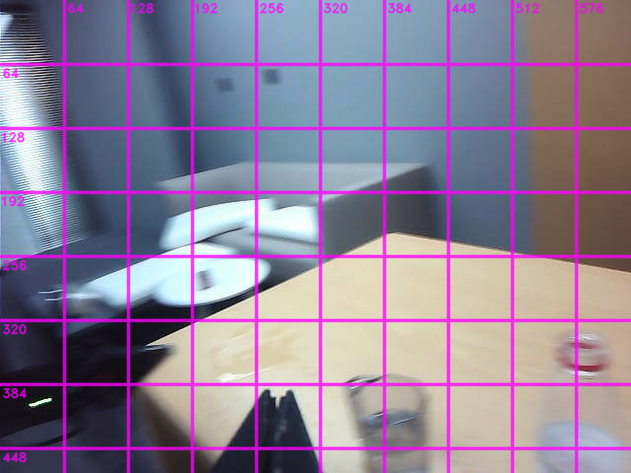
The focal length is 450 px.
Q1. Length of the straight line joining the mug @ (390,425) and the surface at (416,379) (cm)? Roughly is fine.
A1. They're about 23 cm apart.

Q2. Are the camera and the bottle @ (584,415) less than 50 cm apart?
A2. Yes

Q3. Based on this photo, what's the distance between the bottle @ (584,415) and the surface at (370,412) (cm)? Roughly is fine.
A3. Estimated: 24 cm.

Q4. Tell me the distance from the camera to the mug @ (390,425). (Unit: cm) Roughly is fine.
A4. Looks like 45 cm.

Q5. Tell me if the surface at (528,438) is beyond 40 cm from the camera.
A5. Yes

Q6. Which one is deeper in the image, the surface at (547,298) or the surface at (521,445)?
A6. The surface at (547,298), I'd say.

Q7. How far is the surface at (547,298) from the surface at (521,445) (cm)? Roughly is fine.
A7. Straight line: 39 cm.

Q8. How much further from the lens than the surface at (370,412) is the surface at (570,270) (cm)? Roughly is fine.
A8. Roughly 42 cm.

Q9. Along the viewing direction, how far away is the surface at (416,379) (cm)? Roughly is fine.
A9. That's 66 cm.

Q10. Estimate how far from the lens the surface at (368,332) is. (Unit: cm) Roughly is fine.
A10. The depth is 80 cm.

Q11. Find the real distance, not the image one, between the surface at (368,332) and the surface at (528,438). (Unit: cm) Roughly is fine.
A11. It's about 32 cm.

